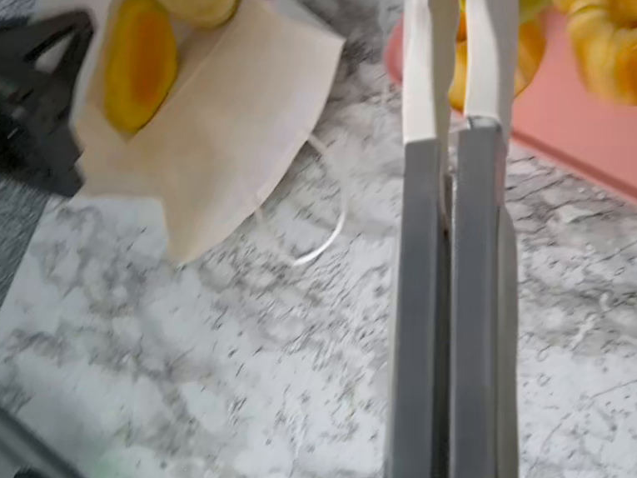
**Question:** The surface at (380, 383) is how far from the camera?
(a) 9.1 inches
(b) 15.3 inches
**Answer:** (b)

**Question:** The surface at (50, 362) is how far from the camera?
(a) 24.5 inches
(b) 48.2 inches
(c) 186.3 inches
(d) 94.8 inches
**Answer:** (a)

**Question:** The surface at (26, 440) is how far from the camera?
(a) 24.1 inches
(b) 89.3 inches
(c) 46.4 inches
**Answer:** (a)

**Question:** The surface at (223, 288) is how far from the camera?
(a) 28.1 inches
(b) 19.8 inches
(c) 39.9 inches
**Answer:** (b)

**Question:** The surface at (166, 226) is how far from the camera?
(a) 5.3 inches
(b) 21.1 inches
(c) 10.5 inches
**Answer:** (b)

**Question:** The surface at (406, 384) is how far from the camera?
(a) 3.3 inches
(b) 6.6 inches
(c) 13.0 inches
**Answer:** (a)

